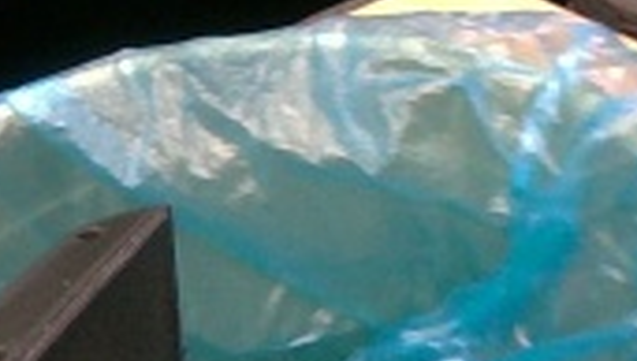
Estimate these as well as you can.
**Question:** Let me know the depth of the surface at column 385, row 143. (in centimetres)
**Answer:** 22.8 cm, roughly.

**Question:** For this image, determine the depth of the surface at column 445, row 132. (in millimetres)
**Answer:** The surface at column 445, row 132 sits about 227 mm away.

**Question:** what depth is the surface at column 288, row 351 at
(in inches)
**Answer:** Somewhere near 10.2 in.

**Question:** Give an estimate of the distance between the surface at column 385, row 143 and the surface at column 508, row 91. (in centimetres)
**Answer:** 3.7 cm or so.

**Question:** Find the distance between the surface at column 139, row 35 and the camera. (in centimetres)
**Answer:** 132.2 cm from the camera.

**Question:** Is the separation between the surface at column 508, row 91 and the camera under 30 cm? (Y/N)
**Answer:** Y

